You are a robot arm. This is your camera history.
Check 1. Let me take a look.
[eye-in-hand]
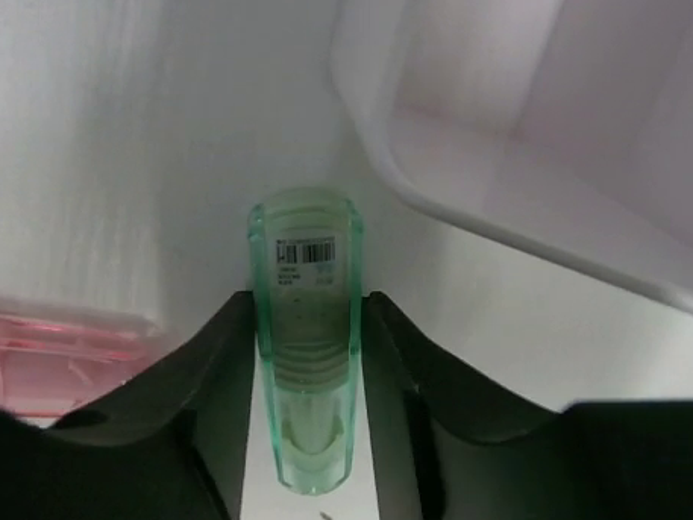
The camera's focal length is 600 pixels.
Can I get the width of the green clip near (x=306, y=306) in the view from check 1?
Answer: 24 mm
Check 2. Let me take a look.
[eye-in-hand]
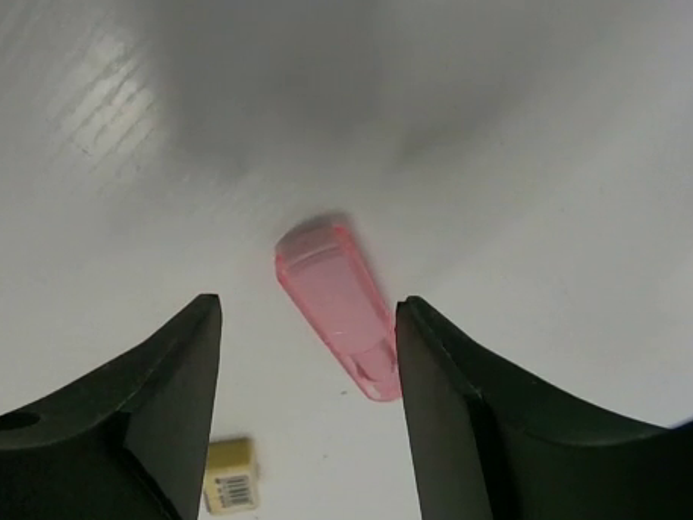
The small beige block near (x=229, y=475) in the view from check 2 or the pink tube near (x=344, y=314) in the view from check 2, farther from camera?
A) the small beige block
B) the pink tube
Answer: A
